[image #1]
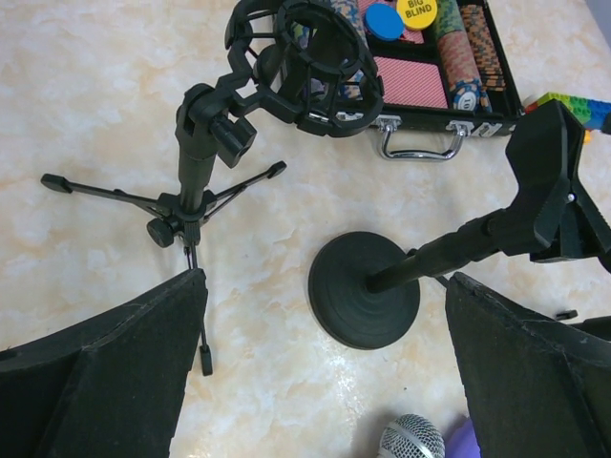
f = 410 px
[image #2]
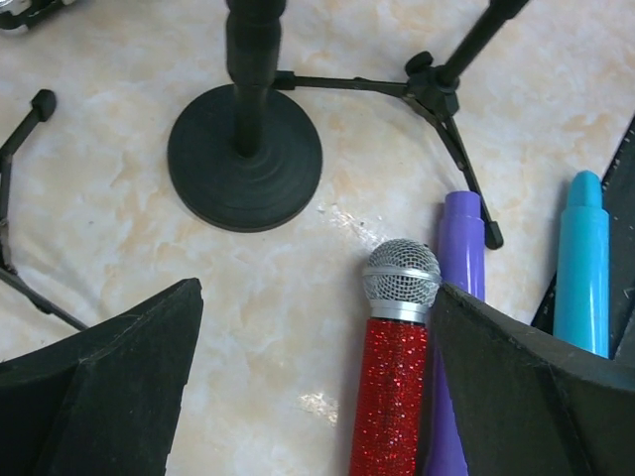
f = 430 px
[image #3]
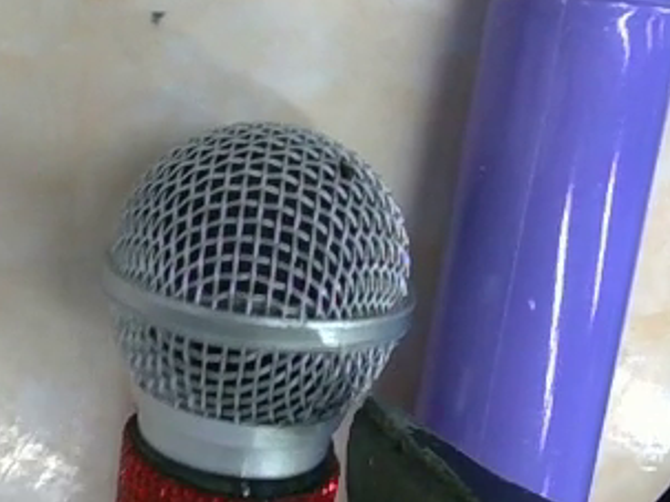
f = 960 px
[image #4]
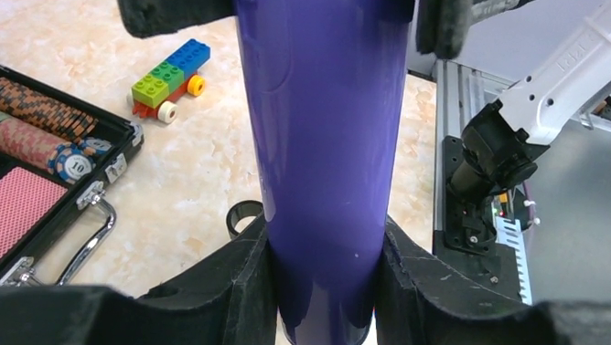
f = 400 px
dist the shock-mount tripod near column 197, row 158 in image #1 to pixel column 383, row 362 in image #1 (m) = 0.260
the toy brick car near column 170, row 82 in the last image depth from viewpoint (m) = 0.516
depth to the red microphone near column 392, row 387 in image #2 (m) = 0.257
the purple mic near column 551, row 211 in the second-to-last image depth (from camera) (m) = 0.169
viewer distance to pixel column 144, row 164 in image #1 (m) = 0.364
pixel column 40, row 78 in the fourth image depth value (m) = 0.537
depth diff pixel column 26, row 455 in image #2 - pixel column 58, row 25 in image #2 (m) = -0.249
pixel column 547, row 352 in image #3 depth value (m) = 0.174
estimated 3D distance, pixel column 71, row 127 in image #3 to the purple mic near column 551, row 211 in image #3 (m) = 0.084
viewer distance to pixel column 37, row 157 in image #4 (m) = 0.422
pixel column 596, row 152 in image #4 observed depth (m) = 0.674
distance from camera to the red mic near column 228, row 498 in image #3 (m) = 0.150
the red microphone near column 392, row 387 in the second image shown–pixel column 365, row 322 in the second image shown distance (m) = 0.055
